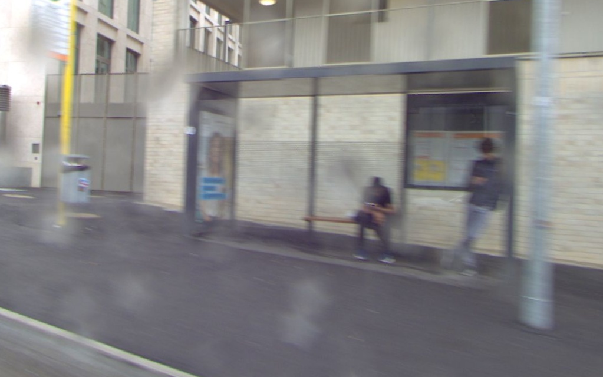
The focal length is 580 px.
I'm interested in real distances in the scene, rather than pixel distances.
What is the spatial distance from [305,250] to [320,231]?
8.24 feet

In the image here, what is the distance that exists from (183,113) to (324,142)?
3.32 meters

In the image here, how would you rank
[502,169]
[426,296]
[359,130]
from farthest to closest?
[359,130]
[502,169]
[426,296]

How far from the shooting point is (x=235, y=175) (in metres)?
10.2

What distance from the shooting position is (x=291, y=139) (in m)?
12.0

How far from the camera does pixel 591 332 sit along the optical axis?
6196mm

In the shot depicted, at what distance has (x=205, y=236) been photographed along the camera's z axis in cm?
935

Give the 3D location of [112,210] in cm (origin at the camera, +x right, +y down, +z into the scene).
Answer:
(-377, 42, 1120)

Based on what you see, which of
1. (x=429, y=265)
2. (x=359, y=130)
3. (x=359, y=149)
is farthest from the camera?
(x=359, y=130)

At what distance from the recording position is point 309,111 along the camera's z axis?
11.8 metres

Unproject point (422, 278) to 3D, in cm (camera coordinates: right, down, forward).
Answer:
(147, 108, 768)

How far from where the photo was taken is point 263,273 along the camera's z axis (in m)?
6.91

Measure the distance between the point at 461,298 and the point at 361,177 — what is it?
194 inches

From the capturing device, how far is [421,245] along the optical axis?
10885mm

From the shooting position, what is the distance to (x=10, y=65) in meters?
20.2

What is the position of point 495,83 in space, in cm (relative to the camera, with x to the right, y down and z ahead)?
(254, -136, 827)

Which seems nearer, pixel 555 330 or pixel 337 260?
pixel 555 330

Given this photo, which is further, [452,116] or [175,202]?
[175,202]

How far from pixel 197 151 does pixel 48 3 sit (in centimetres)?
306

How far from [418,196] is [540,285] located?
519cm

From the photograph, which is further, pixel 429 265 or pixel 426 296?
pixel 429 265

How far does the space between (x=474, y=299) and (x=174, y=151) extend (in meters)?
7.87

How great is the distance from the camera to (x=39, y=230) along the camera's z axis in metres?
7.86
